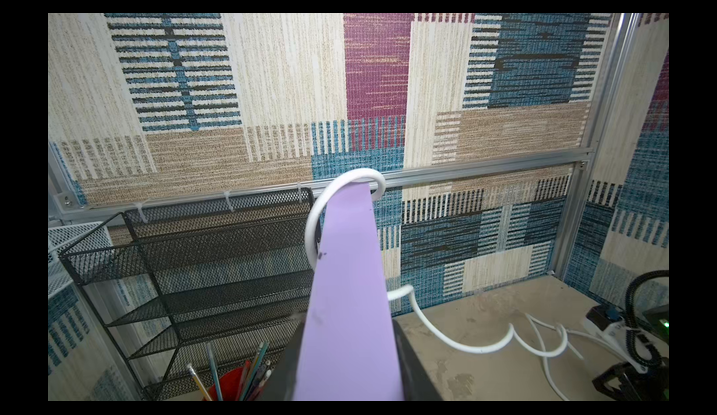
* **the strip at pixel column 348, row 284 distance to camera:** 10 cm.
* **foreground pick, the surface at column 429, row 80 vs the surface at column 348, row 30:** The surface at column 348, row 30.
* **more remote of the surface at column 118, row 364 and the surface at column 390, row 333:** The surface at column 118, row 364.
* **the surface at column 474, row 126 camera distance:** 54 cm.
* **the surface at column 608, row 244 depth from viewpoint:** 66 cm.
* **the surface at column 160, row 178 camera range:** 35 cm.
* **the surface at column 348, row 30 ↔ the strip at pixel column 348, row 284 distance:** 42 cm.
